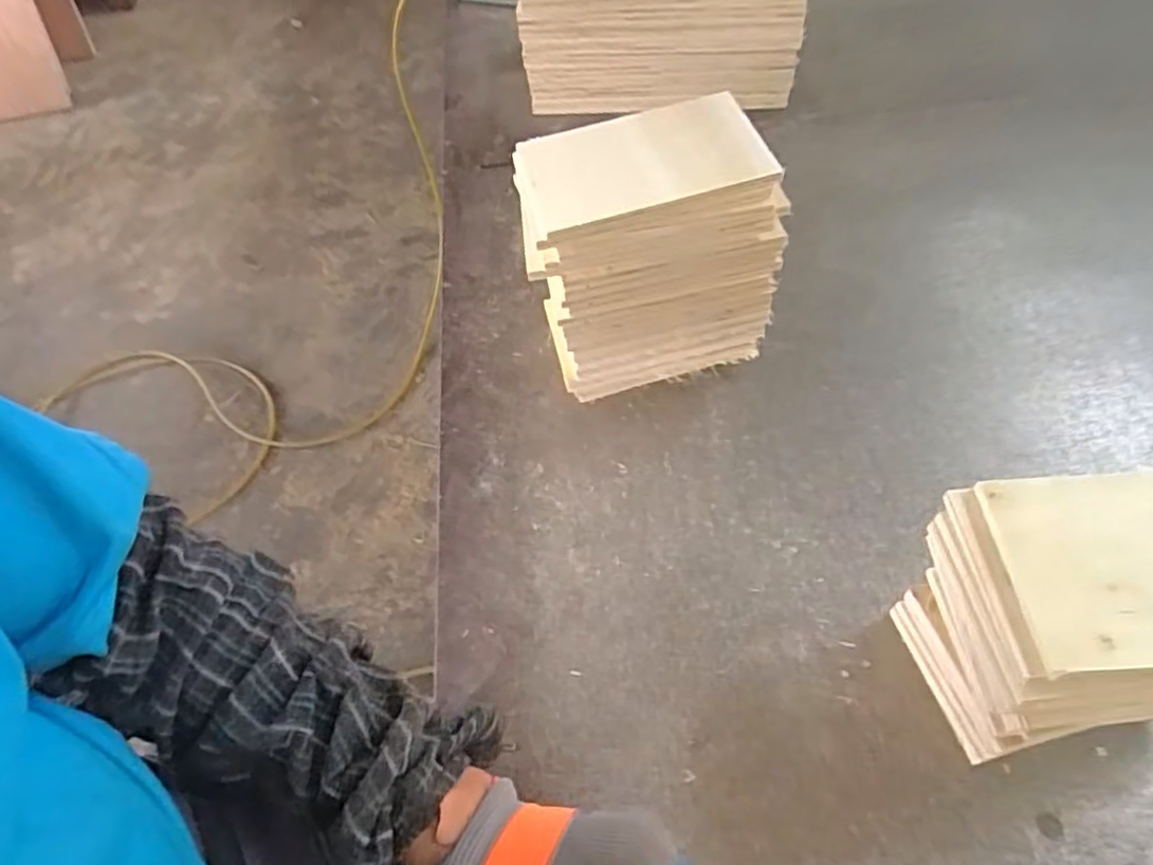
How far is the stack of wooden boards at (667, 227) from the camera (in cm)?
64.4
